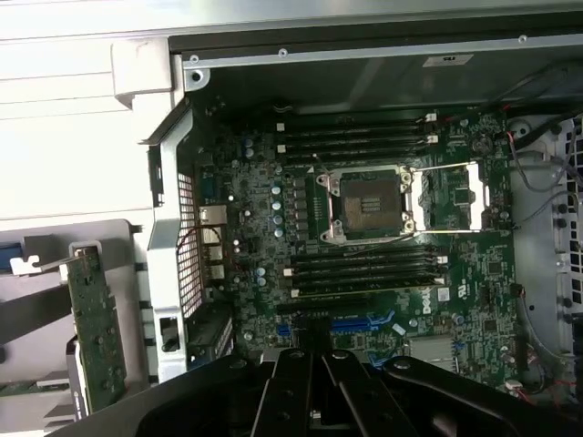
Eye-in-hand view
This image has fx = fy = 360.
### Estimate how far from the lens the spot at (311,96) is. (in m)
0.304

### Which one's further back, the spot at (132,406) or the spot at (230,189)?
spot at (230,189)

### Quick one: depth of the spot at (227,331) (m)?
0.313

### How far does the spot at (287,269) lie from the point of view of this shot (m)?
0.336

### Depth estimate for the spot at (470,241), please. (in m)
0.358

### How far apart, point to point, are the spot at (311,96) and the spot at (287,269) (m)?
0.157

